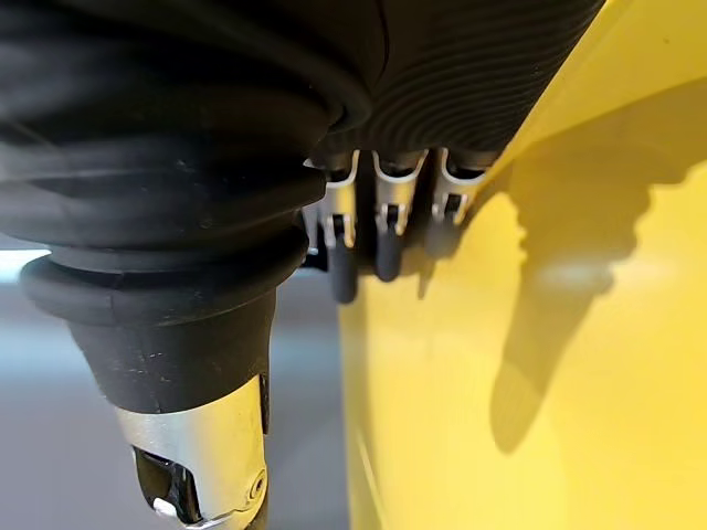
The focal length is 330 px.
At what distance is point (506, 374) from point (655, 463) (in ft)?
0.193

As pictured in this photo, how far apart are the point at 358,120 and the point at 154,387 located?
0.219 feet

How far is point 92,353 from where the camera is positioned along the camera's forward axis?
0.203 ft

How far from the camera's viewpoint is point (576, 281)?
0.119 m

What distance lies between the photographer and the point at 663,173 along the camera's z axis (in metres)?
0.099

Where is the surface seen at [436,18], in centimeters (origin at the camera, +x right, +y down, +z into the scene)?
(1.5, -4.3, 5.4)

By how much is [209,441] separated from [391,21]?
8.7 centimetres

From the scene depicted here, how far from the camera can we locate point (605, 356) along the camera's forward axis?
107mm

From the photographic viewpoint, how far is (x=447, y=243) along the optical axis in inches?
5.80

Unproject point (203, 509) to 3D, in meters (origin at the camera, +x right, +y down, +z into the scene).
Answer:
(-0.033, 0.054, 0.079)

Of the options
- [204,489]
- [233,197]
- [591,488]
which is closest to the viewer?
[233,197]

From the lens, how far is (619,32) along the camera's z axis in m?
0.119

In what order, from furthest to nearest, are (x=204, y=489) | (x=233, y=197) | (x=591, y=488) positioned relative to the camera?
(x=591, y=488), (x=204, y=489), (x=233, y=197)

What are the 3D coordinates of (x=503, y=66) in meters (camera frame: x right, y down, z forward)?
(0.031, -0.042, 0.066)

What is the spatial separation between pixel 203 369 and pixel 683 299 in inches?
4.64

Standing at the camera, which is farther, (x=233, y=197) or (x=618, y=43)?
(x=618, y=43)

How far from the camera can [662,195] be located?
98mm

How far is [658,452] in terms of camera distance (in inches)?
3.52

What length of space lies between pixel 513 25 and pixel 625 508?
0.414 ft

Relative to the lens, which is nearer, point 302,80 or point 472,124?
point 302,80

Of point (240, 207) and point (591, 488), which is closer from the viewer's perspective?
point (240, 207)

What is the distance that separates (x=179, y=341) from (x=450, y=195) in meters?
0.103

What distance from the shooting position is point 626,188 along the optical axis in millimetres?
111
